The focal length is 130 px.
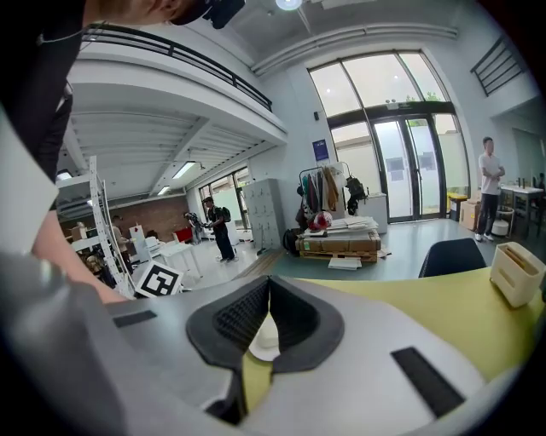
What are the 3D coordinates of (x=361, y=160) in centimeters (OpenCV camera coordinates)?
(208.8, -126.1, 250.5)

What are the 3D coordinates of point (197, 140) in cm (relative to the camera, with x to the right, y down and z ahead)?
(-155.2, -157.4, 227.1)

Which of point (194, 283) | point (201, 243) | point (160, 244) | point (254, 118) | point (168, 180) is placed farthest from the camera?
point (201, 243)

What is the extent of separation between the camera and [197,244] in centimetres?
516.1

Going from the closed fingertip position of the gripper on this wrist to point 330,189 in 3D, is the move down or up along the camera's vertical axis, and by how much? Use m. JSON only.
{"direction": "up", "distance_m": 0.524}

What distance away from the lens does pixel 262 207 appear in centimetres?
331.2

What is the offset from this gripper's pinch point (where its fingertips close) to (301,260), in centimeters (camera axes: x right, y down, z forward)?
(52.5, 72.8, 199.8)

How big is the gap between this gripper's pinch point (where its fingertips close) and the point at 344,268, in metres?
1.883

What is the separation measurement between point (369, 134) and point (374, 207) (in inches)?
66.82

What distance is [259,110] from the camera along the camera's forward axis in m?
1.912

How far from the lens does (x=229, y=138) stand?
8.659 feet

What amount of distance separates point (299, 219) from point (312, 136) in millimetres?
1959

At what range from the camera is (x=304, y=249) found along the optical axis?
81.55 inches

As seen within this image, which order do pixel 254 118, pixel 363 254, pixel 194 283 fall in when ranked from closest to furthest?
pixel 363 254 → pixel 254 118 → pixel 194 283

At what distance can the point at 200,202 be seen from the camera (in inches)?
214.25

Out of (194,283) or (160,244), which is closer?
(194,283)

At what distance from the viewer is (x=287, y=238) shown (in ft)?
7.663

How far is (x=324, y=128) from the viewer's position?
97.65 inches

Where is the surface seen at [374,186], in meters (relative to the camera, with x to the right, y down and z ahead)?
(2.367, -0.641, 2.474)

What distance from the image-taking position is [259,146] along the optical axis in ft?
10.900

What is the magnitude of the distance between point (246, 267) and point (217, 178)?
3718 millimetres

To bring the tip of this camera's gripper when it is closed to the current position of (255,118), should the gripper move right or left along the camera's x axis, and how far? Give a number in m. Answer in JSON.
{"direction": "left", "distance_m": 0.271}

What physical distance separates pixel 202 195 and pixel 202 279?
412.7 centimetres

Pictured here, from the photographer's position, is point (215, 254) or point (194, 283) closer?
point (194, 283)

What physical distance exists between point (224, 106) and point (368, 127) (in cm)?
300.0

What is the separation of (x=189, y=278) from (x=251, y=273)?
1620 millimetres
